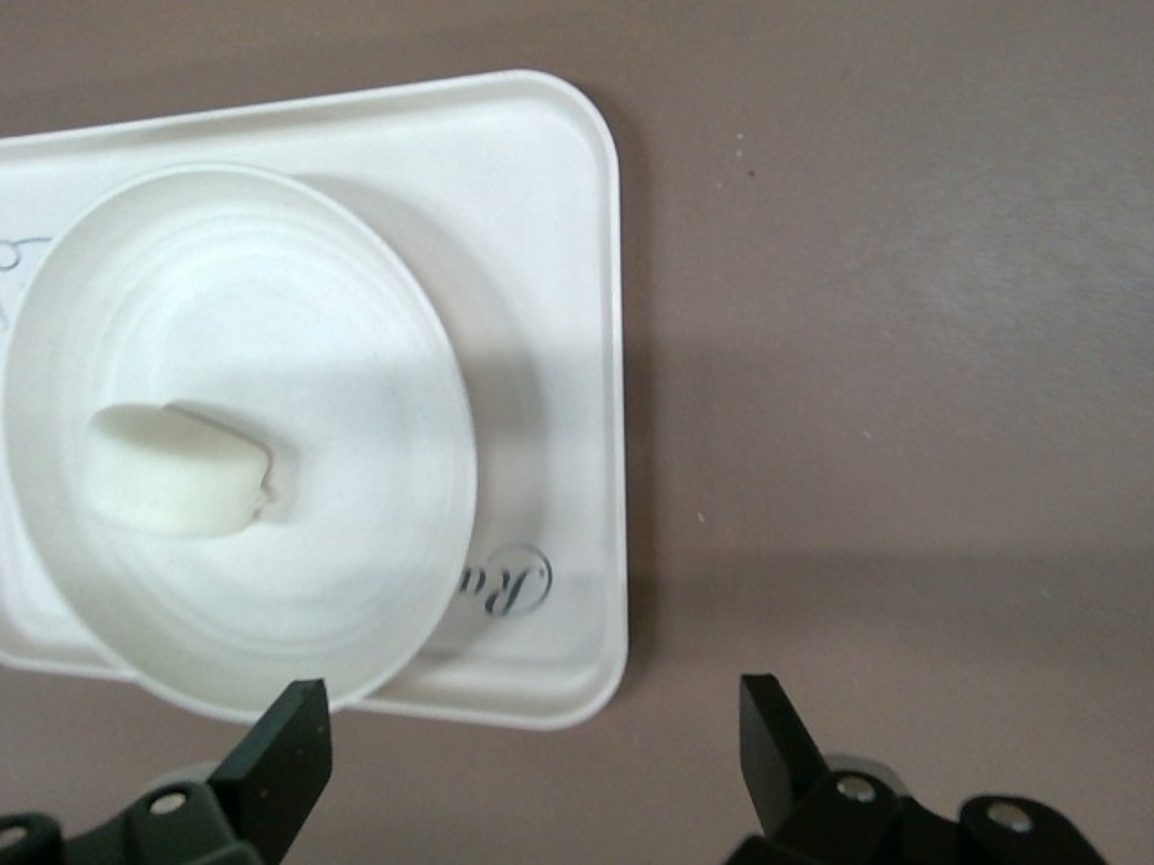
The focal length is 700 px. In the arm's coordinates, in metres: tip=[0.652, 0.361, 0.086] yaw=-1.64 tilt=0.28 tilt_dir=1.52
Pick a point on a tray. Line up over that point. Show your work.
Tray: pixel (482, 175)
Going straight down, the gripper lands at: (612, 579)
Gap right in the picture ≈ -0.045 m
Gap up in the picture ≈ 0.138 m
Picture right, in the arm's axes = (cos(yaw), sin(yaw)) = (cos(-1.64), sin(-1.64)) = (-0.069, -0.998)
Picture up, in the arm's axes = (-sin(yaw), cos(yaw)) = (0.998, -0.069)
Move = gap right × picture right + gap up × picture up = -0.045 × (-0.069, -0.998) + 0.138 × (0.998, -0.069) = (0.141, 0.035) m
Goal = tip + move = (0.652, 0.361) + (0.141, 0.035) = (0.793, 0.396) m
Length of the move = √(0.141² + 0.035²) = 0.145 m
Lined up before moving (within 0.02 m)? 0.145 ≥ 0.02, so no
